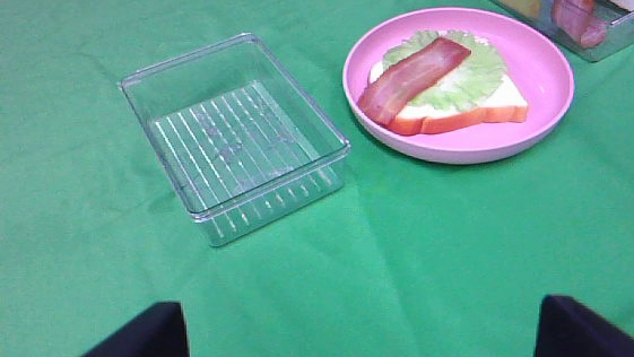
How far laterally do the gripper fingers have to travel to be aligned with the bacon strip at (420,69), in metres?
0.064 to the right
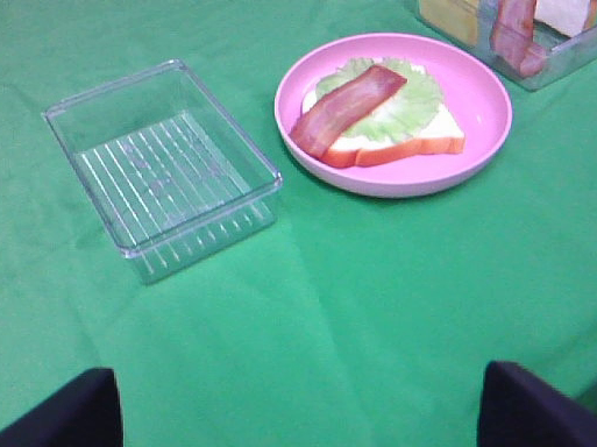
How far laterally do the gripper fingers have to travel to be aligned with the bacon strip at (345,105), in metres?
0.048 to the right
